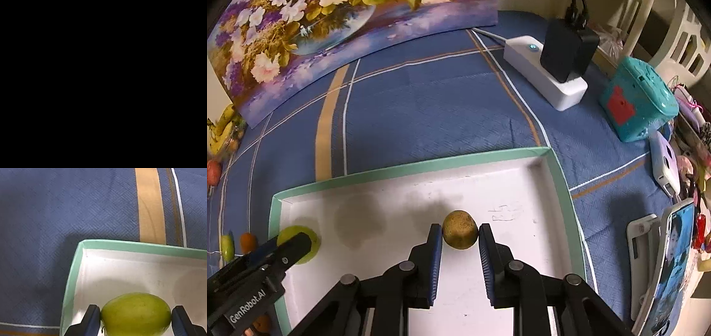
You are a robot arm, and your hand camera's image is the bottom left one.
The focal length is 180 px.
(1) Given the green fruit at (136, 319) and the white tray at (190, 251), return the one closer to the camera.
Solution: the green fruit
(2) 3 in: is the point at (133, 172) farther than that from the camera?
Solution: yes
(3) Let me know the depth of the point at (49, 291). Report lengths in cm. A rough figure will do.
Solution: approx. 15 cm
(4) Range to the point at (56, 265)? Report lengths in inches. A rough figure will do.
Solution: approx. 6 in
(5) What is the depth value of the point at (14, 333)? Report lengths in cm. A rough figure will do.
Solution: approx. 13 cm
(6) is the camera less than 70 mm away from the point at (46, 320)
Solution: no
